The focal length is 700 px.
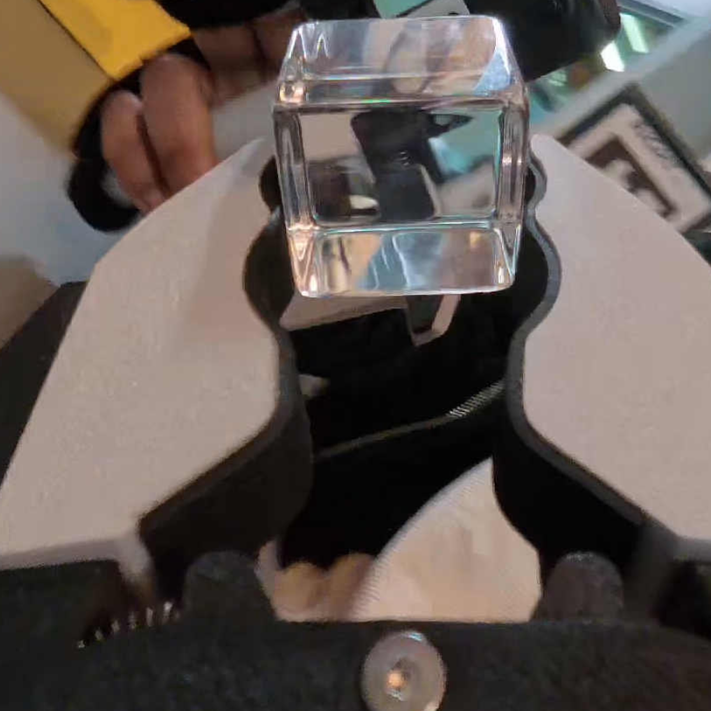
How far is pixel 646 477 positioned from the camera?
7.0 centimetres

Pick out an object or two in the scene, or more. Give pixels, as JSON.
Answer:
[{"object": "clear cube", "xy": [400, 158]}]

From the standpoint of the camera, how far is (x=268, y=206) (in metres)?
0.11

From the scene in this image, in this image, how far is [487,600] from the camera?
13.02 inches

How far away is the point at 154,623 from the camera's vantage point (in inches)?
2.98

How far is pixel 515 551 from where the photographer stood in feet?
1.12

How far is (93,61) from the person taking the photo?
404 millimetres

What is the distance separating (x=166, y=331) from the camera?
0.09m
